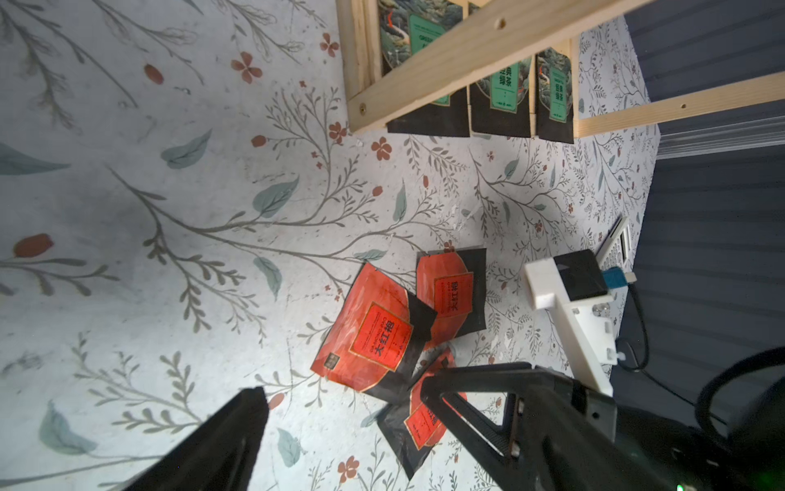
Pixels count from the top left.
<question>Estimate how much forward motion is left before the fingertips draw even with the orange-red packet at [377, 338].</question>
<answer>about 9.7 cm</answer>
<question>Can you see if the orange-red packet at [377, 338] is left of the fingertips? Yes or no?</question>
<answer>yes</answer>
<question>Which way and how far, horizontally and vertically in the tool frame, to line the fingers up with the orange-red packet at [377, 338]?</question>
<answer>1.1 cm left, 6.8 cm down</answer>
